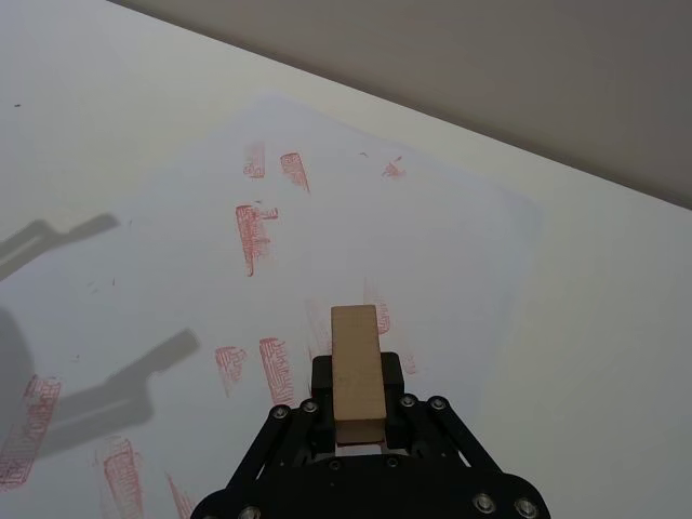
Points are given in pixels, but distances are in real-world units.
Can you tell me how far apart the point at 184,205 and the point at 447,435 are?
18.0cm

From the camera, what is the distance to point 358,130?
285 mm

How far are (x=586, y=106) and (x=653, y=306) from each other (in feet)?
0.459

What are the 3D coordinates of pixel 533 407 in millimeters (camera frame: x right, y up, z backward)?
(85, -67, -193)

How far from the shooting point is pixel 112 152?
0.830ft

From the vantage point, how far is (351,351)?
0.159 m

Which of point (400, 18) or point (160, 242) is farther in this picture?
point (400, 18)

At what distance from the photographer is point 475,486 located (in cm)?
10.2

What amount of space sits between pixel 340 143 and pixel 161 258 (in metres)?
0.131

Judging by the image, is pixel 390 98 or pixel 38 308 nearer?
pixel 38 308

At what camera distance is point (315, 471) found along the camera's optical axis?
10.8 cm

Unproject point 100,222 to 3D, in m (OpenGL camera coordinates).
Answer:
(-0.133, 0.020, -0.226)

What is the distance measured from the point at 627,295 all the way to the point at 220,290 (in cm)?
21.9

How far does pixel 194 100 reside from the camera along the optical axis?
0.285 meters

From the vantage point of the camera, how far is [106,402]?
7.07 inches

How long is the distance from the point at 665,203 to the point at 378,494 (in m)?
0.285

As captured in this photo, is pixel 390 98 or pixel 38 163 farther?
pixel 390 98

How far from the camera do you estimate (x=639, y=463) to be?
183 mm

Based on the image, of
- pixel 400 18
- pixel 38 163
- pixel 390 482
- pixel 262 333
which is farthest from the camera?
pixel 400 18

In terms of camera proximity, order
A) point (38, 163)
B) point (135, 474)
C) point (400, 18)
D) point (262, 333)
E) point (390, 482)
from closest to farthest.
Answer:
point (390, 482) < point (135, 474) < point (262, 333) < point (38, 163) < point (400, 18)

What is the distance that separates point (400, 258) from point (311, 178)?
0.074m

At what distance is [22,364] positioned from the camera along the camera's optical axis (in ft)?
0.612

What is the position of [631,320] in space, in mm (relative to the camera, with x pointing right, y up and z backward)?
(151, -32, -224)
